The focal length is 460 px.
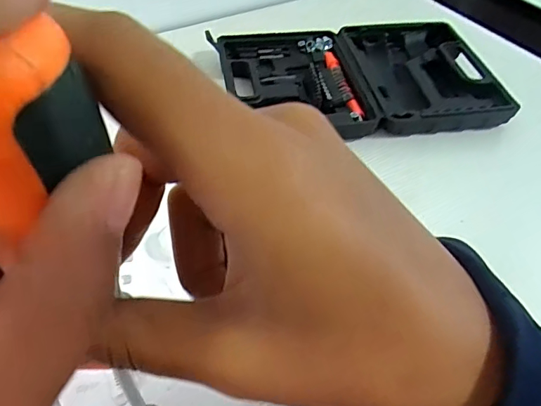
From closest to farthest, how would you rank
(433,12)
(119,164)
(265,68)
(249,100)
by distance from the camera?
(119,164)
(249,100)
(265,68)
(433,12)

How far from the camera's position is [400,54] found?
658 millimetres

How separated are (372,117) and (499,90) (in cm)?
17.7

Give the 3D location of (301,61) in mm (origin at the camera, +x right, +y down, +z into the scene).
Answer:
(43, -193, 625)

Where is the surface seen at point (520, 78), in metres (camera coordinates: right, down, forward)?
(0.364, -0.182, 0.669)

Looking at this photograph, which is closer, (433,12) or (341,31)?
(341,31)

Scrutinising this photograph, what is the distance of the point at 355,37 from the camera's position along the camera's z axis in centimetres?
63.4

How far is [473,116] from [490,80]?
0.077 m

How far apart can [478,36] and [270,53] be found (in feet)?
1.180

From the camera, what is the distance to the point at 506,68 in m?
0.702

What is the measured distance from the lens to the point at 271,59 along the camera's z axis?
2.039 feet

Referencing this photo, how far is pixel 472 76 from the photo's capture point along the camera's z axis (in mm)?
600

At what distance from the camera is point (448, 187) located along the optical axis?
1.821 feet

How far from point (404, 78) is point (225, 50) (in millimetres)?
243

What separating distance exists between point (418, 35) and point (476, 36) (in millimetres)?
141

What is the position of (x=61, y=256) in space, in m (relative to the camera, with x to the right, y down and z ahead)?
(-0.032, 0.008, 0.070)

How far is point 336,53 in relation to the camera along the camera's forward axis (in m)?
0.623

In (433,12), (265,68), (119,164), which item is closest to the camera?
(119,164)

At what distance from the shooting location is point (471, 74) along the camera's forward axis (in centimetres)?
60.5

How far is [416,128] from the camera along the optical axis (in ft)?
1.743

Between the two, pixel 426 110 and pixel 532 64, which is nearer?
pixel 426 110

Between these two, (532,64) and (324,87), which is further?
(532,64)

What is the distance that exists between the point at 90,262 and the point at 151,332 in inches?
1.44
